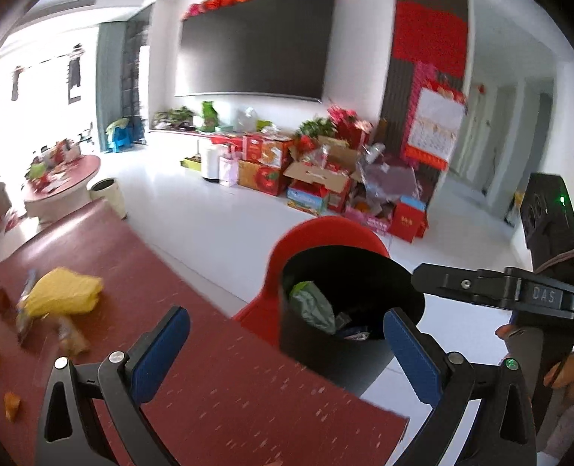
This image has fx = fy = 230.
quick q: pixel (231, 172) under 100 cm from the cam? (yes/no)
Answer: No
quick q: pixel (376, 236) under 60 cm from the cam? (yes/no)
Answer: Yes
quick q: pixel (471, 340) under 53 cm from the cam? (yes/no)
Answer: No
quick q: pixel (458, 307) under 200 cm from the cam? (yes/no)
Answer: Yes
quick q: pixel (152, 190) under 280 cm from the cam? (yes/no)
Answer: Yes
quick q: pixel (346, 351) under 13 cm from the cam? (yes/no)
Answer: No
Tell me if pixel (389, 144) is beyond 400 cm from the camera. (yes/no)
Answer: No
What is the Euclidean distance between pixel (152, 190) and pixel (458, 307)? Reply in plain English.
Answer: It's about 223.2 cm.
